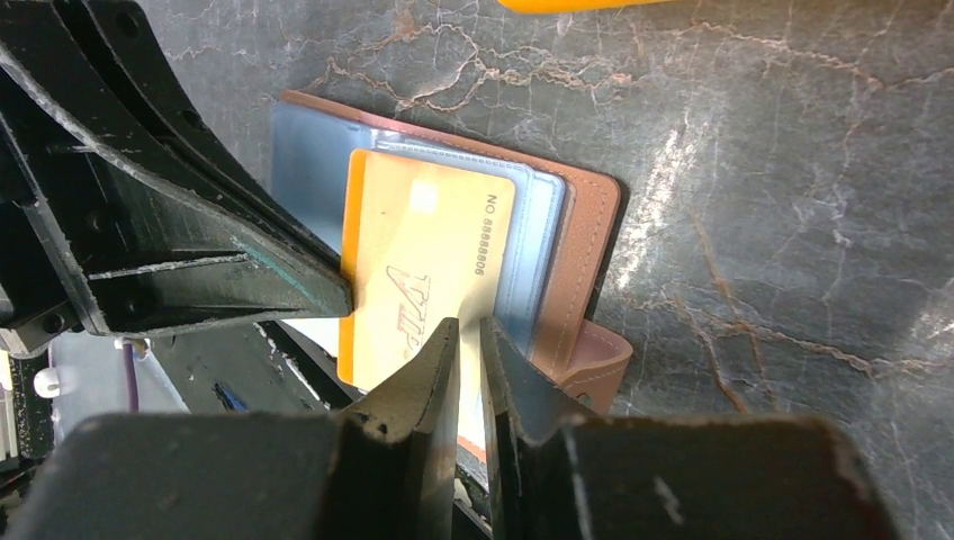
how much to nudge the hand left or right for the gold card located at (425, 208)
Left by 1.4 cm.
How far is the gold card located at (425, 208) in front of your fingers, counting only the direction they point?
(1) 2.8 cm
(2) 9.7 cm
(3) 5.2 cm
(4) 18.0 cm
1
